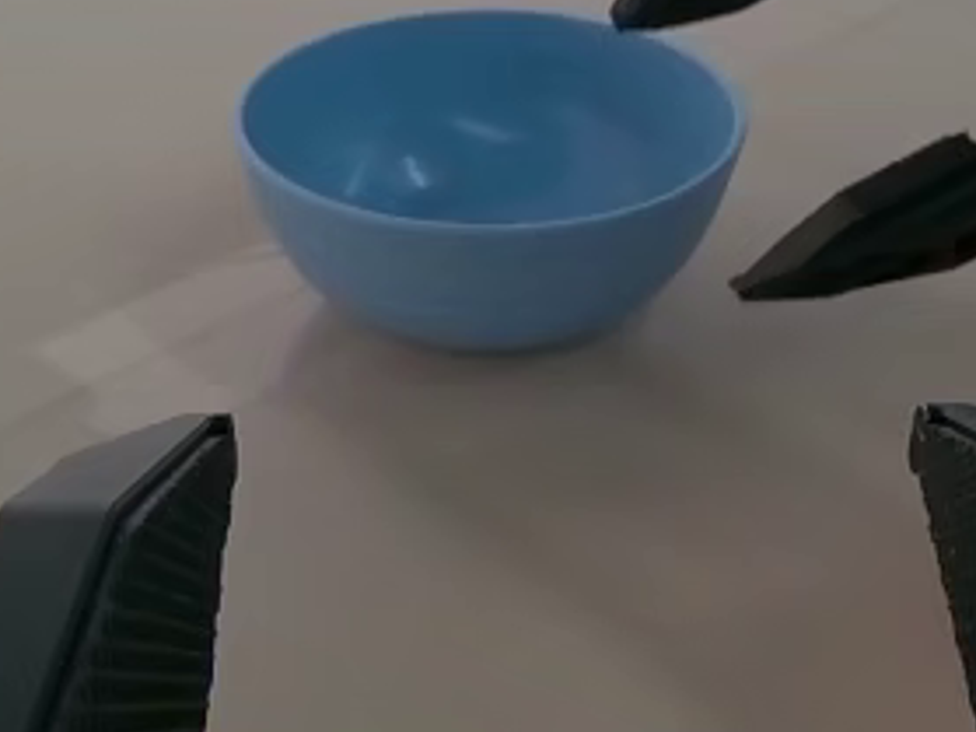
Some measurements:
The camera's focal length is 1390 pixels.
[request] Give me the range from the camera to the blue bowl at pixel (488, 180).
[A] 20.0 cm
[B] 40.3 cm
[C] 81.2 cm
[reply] [B] 40.3 cm
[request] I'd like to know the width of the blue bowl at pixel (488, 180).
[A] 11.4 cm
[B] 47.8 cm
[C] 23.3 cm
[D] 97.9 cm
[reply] [A] 11.4 cm
